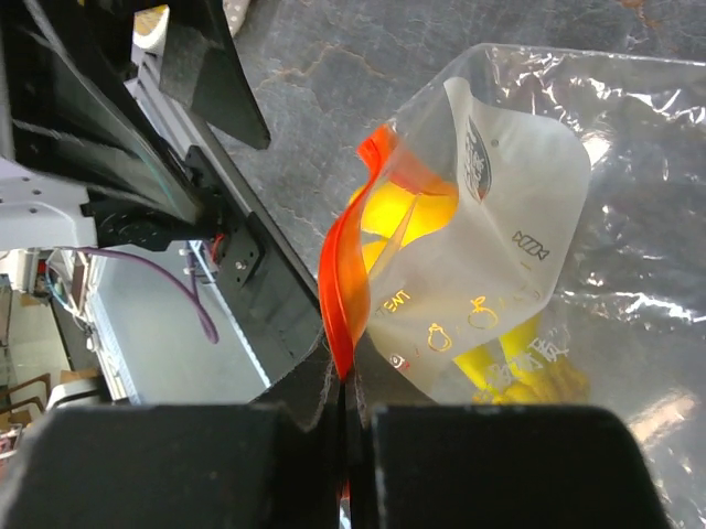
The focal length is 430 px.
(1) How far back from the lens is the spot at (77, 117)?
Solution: about 18 cm
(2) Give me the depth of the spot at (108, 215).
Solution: about 40 cm
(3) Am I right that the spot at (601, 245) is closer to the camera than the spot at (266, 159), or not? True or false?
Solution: true
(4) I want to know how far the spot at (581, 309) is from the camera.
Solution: about 26 cm
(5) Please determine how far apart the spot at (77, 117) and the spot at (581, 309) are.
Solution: about 28 cm
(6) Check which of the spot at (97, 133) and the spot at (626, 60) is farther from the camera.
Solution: the spot at (626, 60)
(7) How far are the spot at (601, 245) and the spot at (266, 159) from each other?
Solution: about 33 cm
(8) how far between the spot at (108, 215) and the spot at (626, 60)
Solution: about 41 cm
